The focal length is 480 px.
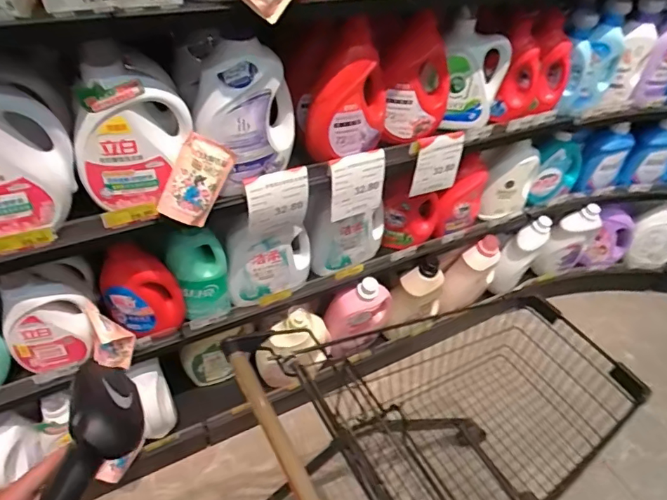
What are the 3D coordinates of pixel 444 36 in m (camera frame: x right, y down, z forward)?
(0.245, -0.469, 1.055)

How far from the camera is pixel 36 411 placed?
1.070 metres

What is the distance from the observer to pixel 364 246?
1.285 metres

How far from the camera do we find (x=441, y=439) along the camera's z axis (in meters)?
1.450

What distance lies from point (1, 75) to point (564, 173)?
1493mm

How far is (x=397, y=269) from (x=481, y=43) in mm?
667

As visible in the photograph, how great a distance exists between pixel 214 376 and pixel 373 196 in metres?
0.724

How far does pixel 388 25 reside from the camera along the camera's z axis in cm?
90.0

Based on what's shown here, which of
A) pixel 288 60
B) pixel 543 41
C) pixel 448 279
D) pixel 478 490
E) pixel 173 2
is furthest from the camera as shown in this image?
pixel 448 279

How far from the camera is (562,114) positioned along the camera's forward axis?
131.1cm

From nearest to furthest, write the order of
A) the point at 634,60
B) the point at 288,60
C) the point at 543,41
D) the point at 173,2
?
the point at 173,2, the point at 288,60, the point at 543,41, the point at 634,60

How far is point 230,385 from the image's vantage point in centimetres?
144.9

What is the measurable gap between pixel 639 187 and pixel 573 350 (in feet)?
3.010

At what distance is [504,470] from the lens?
1.066 meters

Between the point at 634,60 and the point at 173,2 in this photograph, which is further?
the point at 634,60

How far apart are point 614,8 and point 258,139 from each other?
3.190 ft

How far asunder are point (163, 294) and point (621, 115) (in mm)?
1376

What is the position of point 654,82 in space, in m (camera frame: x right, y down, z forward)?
(0.908, -0.474, 1.357)

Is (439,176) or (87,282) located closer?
(87,282)

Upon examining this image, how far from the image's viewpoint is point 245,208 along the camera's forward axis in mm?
971

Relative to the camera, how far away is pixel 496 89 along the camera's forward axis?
3.886ft

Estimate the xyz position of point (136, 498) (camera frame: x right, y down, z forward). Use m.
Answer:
(-0.528, 0.668, 1.285)
